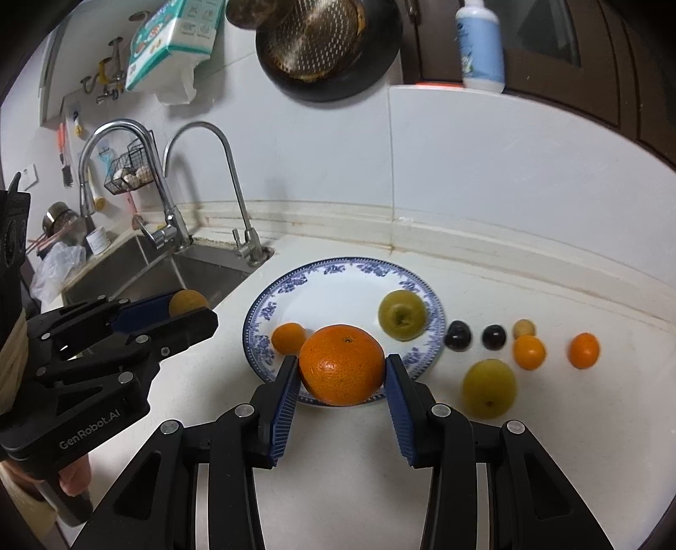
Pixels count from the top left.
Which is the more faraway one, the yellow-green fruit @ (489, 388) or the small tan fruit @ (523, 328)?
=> the small tan fruit
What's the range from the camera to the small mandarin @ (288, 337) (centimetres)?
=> 24.7 centimetres
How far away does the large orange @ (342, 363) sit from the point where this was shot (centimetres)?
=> 10.8 centimetres
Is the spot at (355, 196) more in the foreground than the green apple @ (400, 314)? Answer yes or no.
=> no
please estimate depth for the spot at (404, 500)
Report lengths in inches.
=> 5.5 inches
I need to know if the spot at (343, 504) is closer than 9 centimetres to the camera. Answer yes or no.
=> no
